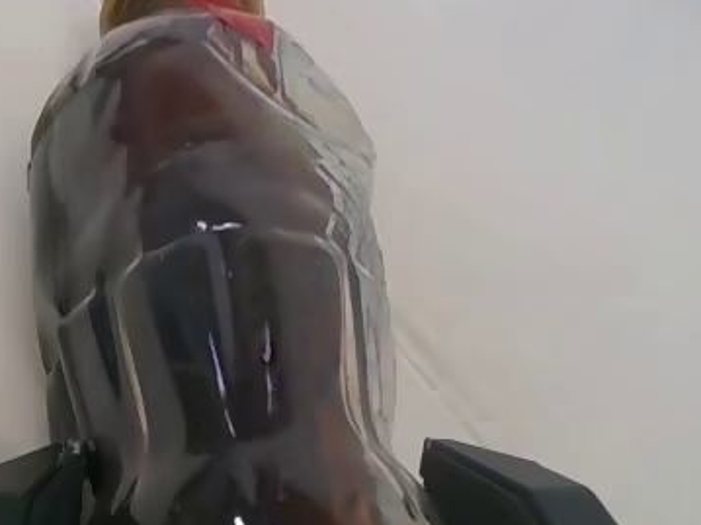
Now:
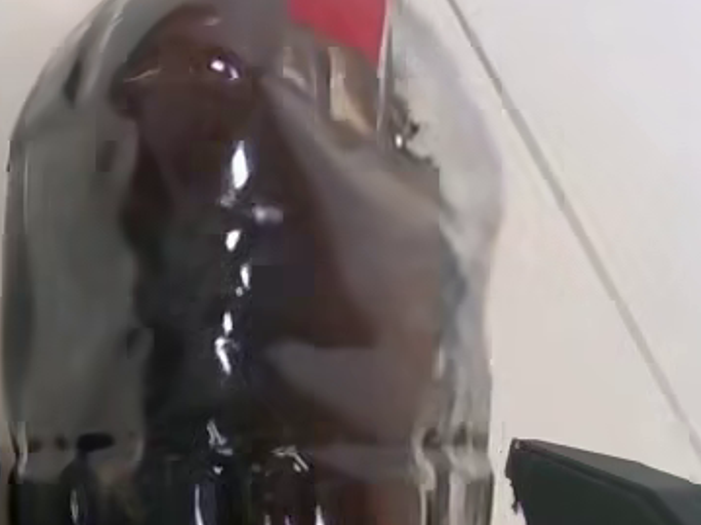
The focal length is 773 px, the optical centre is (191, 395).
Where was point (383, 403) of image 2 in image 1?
moved
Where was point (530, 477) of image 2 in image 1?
on the gripper
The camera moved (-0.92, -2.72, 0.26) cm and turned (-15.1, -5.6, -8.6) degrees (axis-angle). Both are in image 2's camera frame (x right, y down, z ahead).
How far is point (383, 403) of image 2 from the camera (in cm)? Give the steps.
Match in image 1: it moved, so can't triangulate
Depth ≈ 8.1 cm
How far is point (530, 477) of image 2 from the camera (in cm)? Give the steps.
Match in image 1: it moves with the camera, so can't triangulate
Depth ≈ 9.6 cm
